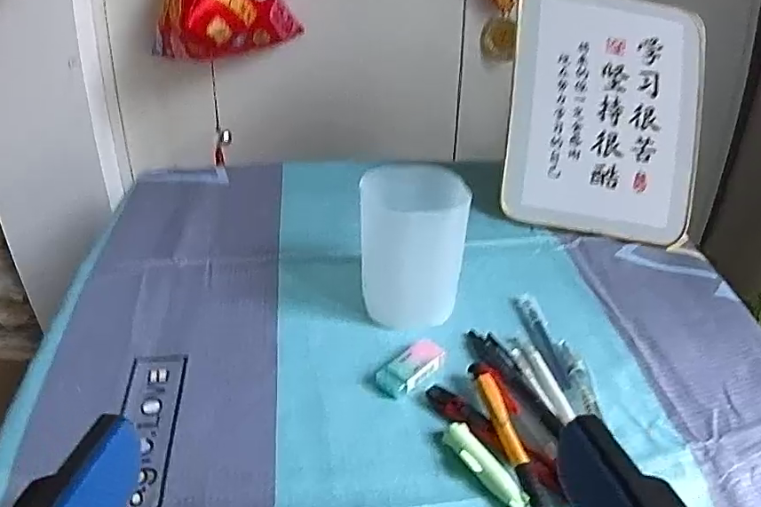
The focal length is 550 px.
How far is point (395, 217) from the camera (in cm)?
33.0
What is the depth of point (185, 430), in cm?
30.2
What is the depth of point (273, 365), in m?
0.35
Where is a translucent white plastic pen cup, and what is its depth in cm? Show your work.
Pixel: (400, 281)
Edge pixels: (415, 165), (415, 326)
Size in pixels = 326 − 165 = 161 px
Actual size ≈ 11.2 cm
Distance = focal length × actual size / size in pixels = 550 × 11.2 / 161 = 38.3 cm
